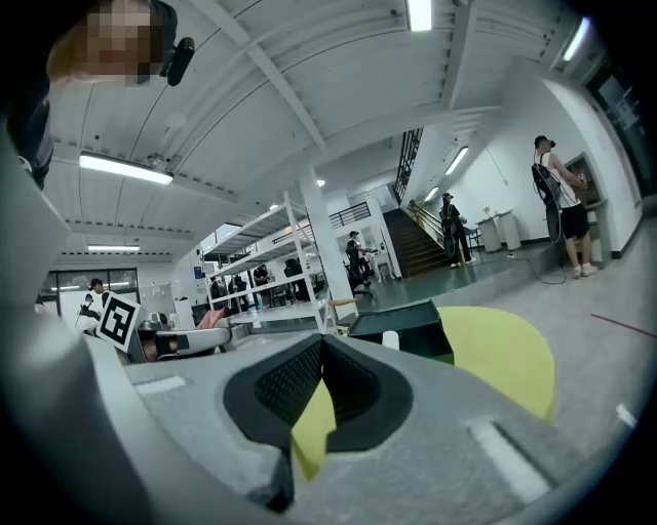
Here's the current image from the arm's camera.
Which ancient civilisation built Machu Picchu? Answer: Machu Picchu was built by the Inca.
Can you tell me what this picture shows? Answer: A fisheye view from a gripper in a large white indoor workspace, with a black gripper jaw in front, a white metal rack, a staircase and several people in the background.
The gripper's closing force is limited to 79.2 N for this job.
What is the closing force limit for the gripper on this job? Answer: 79.2 N
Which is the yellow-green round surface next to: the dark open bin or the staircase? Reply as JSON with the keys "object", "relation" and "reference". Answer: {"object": "yellow-green round surface", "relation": "next to", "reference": "dark open bin"}
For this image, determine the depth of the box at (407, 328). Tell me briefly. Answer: About 0.33 metres.
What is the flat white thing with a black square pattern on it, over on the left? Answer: A square fiducial marker tag
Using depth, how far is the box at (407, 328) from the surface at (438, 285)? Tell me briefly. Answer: approx 2.29 metres
